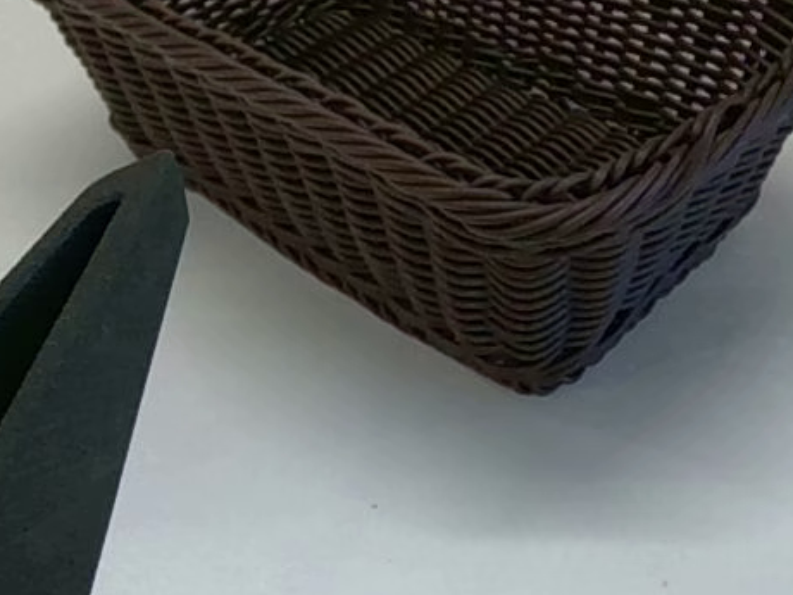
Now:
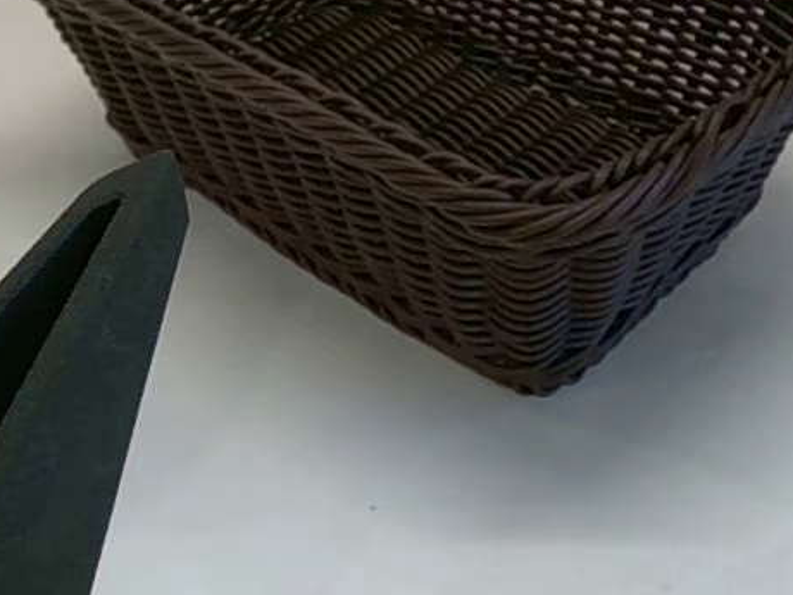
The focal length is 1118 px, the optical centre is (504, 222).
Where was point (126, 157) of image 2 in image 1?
[127, 159]
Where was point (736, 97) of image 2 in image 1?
[734, 99]
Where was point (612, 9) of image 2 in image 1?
[611, 13]
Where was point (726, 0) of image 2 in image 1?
[724, 4]
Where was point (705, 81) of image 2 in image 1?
[703, 84]
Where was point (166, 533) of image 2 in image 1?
[167, 531]
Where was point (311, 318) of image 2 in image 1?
[311, 318]
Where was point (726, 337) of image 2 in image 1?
[724, 337]
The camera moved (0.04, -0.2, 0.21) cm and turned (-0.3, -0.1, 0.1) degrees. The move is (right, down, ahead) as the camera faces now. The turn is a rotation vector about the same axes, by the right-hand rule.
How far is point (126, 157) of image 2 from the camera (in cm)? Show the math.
Same point in image 1: (127, 159)
Lens distortion: small
With the camera's turn undone = (127, 159) rotated by (0.3, 0.1, -0.1) degrees = (129, 154)
Shift in x = 129 − 126 = 3 px, too small to triangulate
Depth by eye ≈ 46.7 cm
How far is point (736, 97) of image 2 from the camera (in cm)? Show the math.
Same point in image 1: (734, 99)
Lens distortion: small
With the camera's turn undone = (734, 99) rotated by (0.3, 0.1, -0.1) degrees = (736, 93)
Shift in y = 93 − 97 = -4 px, too small to triangulate
Depth by eye ≈ 32.8 cm
